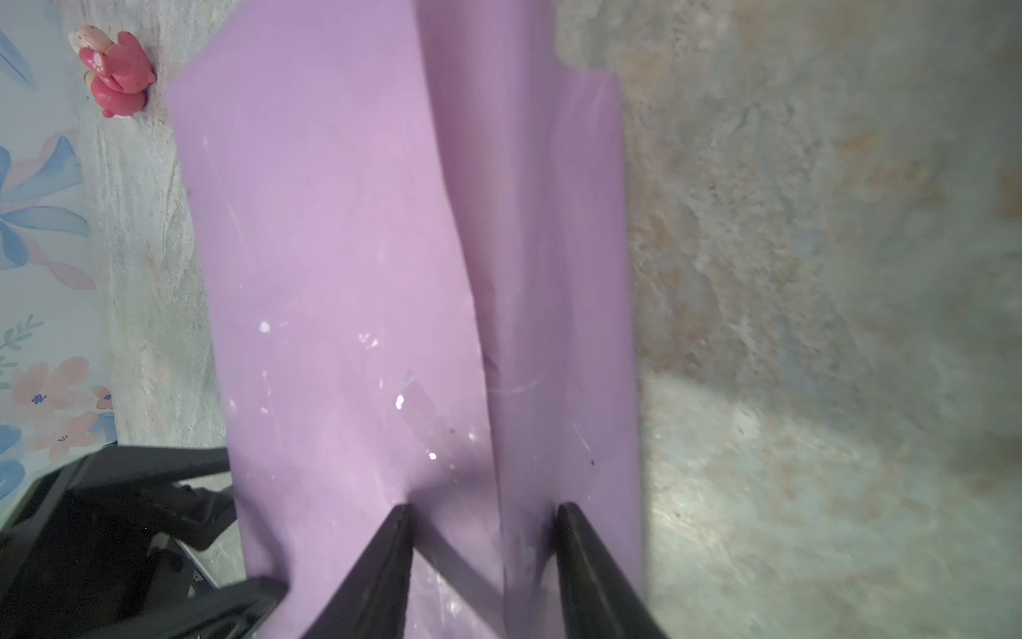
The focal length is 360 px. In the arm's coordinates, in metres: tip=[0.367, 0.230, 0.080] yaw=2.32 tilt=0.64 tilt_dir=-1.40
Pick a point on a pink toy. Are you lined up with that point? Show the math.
Pink toy: at (118, 103)
Going straight down, the gripper lands at: (481, 524)
Offset right in the image ≈ -0.368 m
Offset up in the image ≈ 0.188 m
Image right, in the arm's axes = (cos(yaw), sin(yaw)) = (cos(2.32), sin(2.32)) = (-0.681, 0.732)
Image up, in the arm's axes = (-sin(yaw), cos(yaw)) = (-0.732, -0.681)
Move = offset right × image right + offset up × image up = -0.368 × (-0.681, 0.732) + 0.188 × (-0.732, -0.681) = (0.113, -0.397) m
Goal = tip + move = (0.367, 0.230) + (0.113, -0.397) = (0.480, -0.167) m
Length of the move = √(0.113² + (-0.397)²) = 0.413 m
Lined up (within 0.02 m)? 0.413 ≥ 0.02, so no
